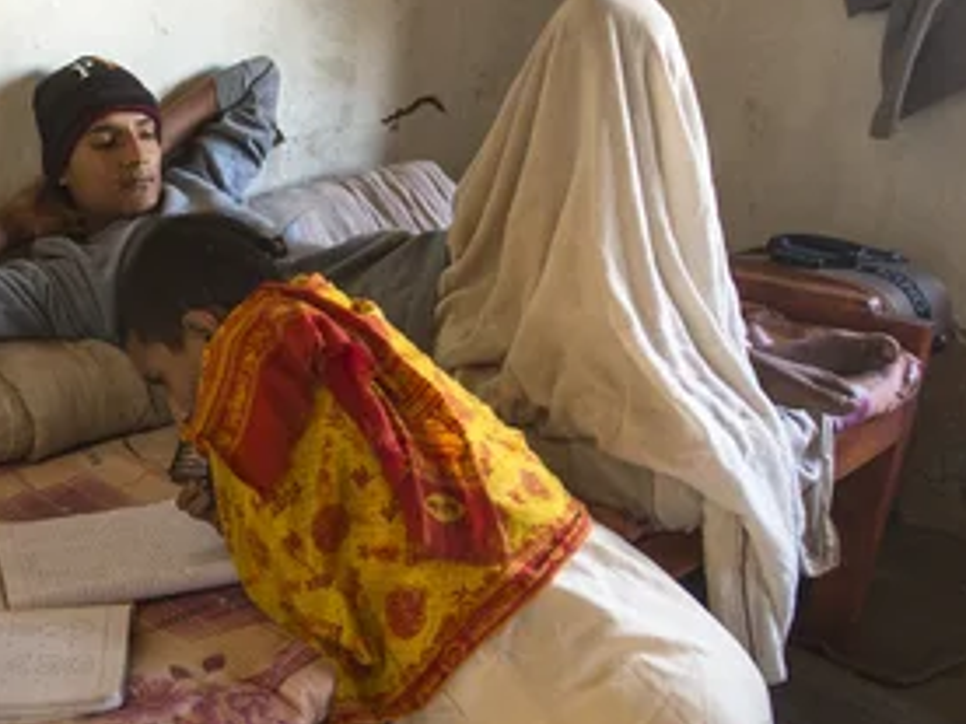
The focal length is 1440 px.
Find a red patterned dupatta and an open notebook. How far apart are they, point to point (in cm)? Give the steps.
Red patterned dupatta: at (369, 498), depth ≈ 150.5 cm
Open notebook: at (1, 666), depth ≈ 159.0 cm
Gap across the image ≈ 44.3 cm
Depth gap = 159.0 − 150.5 = 8.5 cm
Distance = √(gap across the image² + depth gap²) = √(44.3² + 8.5²) = 45.1 cm
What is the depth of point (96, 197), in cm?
239.7
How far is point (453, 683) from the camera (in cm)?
153.9
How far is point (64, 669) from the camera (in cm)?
158.5
